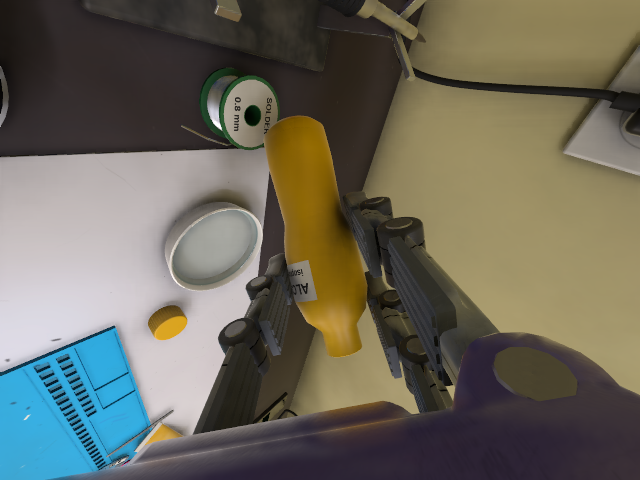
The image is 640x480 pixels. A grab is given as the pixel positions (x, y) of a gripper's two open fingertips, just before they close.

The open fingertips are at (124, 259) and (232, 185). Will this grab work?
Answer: No

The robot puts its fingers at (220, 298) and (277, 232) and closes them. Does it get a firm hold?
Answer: No

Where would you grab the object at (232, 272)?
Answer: [[170, 280], [246, 201]]

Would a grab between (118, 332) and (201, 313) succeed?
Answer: Yes

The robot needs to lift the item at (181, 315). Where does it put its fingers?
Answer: [[135, 337], [193, 303]]

